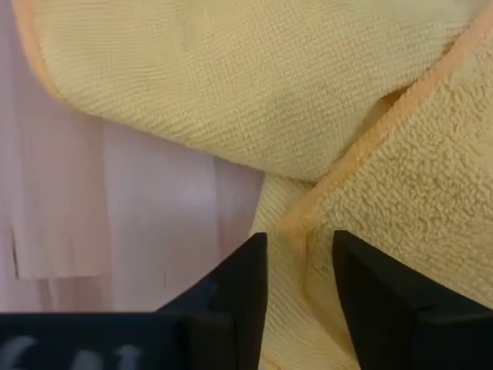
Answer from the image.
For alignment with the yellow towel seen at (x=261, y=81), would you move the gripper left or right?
left

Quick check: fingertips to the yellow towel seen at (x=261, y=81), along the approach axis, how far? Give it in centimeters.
approx. 1.9 centimeters

